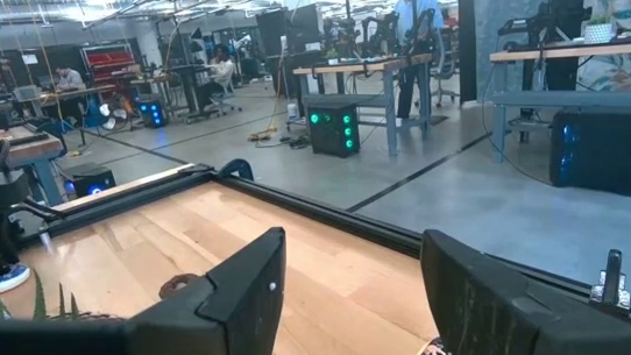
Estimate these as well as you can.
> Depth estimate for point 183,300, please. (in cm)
6.5 centimeters
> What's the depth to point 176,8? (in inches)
186.1 inches
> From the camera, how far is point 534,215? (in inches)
86.8 inches
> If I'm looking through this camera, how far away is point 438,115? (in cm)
445.8 centimeters
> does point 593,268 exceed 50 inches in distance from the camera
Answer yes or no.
Yes
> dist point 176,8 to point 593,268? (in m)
4.943 meters
